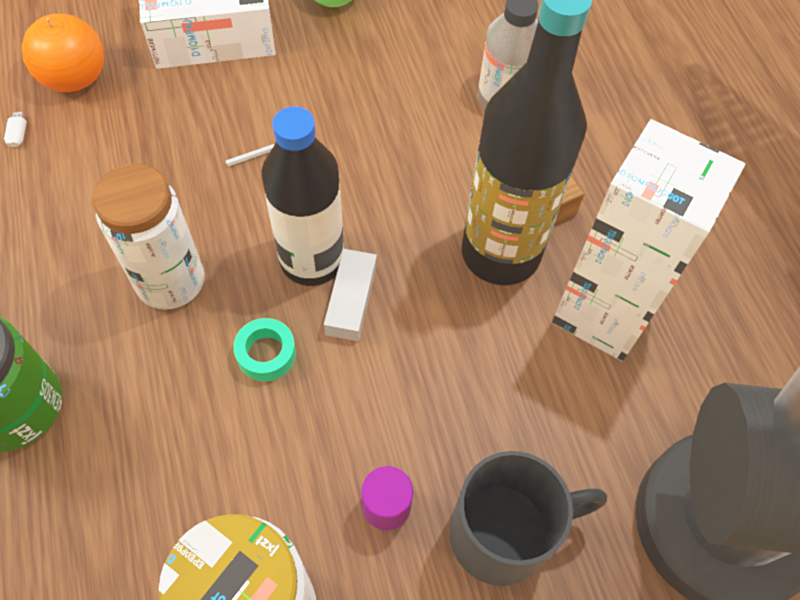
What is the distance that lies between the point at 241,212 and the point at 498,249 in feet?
0.828

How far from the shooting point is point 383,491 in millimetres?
620

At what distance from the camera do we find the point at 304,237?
67.7 cm

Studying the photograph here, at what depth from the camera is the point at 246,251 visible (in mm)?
767

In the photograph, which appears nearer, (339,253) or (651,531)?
(651,531)

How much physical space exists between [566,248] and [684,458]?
0.740 ft

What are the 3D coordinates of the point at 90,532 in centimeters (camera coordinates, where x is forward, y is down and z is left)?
(64.6, 18.2, 24.2)

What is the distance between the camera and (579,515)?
24.93 inches

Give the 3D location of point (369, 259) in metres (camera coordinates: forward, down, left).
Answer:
(0.741, -0.036, 0.027)

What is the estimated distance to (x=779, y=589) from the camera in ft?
1.985

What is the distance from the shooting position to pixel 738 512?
48.8 cm

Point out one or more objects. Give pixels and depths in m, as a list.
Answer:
- bottle [527, 152]: 0.588 m
- plug [15, 130]: 0.812 m

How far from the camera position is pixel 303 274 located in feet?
2.405

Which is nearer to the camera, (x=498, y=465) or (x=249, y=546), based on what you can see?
(x=249, y=546)

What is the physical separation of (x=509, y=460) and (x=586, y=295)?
6.22 inches

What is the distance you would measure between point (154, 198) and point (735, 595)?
1.709 feet

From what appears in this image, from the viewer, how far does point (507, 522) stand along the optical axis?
2.143 feet

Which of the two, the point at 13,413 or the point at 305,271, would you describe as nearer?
the point at 13,413
